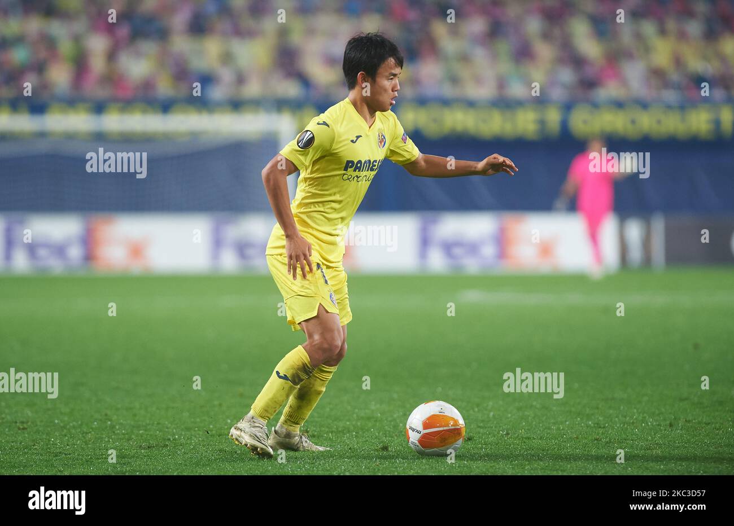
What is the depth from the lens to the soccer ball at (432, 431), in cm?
975.0
